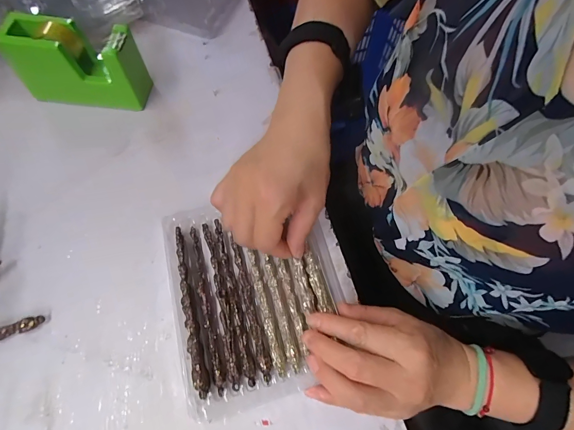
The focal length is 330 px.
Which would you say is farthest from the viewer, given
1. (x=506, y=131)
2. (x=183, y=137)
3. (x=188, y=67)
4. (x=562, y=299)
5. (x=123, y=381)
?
(x=188, y=67)

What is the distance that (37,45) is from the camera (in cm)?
32.7

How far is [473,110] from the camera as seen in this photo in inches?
8.47

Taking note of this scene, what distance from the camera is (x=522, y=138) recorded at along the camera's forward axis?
0.189m

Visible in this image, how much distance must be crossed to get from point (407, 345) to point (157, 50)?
1.492ft

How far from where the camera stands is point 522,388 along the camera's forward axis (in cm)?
26.6

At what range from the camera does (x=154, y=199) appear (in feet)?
1.125

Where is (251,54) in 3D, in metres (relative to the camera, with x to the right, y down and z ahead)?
(-0.048, -0.215, 0.446)

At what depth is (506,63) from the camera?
0.197 m

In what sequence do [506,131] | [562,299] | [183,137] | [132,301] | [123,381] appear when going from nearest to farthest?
[506,131], [562,299], [123,381], [132,301], [183,137]

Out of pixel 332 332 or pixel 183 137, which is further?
pixel 183 137

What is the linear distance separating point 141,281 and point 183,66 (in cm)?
28.2

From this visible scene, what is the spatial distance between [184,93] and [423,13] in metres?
0.279

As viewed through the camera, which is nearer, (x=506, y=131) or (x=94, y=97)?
(x=506, y=131)

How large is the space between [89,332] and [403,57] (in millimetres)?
351

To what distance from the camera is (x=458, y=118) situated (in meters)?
0.224

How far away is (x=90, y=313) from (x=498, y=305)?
361 millimetres

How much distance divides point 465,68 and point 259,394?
27.7cm

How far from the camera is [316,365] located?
0.254 m

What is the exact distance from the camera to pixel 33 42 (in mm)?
326

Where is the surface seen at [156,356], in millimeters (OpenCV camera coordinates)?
(-114, 124, 279)

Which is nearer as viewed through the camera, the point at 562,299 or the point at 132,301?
the point at 562,299

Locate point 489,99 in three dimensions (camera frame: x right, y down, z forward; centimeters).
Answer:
(12.6, -7.2, 20.6)
